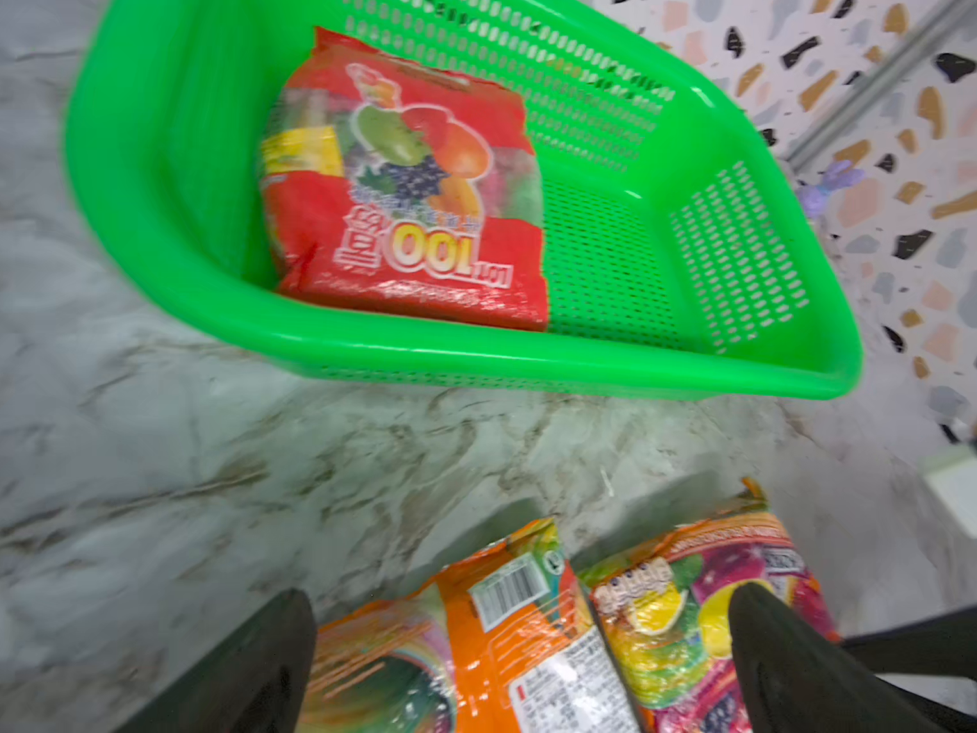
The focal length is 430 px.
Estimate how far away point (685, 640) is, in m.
0.20
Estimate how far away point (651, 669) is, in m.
0.19
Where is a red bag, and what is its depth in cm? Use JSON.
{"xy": [401, 170], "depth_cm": 20.6}
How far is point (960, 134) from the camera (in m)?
0.52
